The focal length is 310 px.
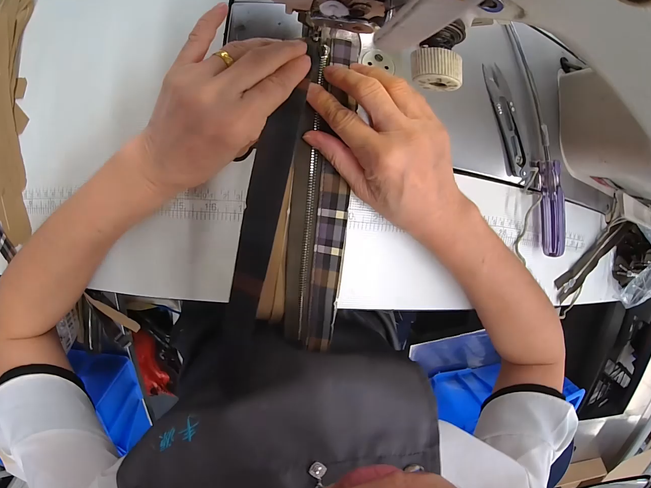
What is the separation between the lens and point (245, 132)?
14.5 cm

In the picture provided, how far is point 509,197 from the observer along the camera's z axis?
257 mm

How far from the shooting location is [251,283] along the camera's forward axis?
194mm

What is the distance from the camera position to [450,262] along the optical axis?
0.217 metres

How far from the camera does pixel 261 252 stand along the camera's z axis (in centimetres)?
18.8

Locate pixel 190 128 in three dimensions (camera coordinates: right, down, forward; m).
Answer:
(-0.068, -0.060, 0.141)

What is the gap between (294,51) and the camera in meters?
0.169

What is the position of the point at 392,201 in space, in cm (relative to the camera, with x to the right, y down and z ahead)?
(4.3, -2.6, 19.4)

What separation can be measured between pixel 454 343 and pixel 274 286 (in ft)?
1.798

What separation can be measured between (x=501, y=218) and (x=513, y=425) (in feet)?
0.619

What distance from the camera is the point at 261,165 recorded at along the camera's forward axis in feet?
0.576

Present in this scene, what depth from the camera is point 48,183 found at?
0.183 meters

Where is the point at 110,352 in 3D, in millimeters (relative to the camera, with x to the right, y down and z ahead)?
(-419, 217, 479)

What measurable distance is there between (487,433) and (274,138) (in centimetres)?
29.9

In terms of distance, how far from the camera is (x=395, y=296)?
26.3cm
